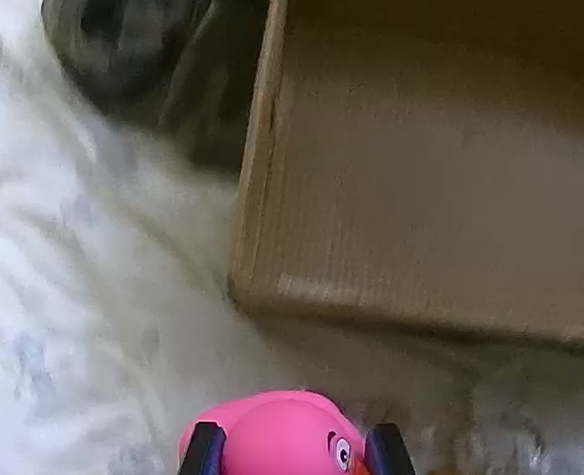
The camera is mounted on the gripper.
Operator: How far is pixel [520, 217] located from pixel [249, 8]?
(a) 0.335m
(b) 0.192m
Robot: (b) 0.192m
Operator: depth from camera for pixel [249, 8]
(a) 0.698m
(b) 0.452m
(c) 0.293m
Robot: (c) 0.293m
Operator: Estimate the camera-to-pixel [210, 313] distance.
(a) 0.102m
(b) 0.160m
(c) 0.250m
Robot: (c) 0.250m
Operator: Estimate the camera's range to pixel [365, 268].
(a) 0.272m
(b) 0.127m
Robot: (a) 0.272m
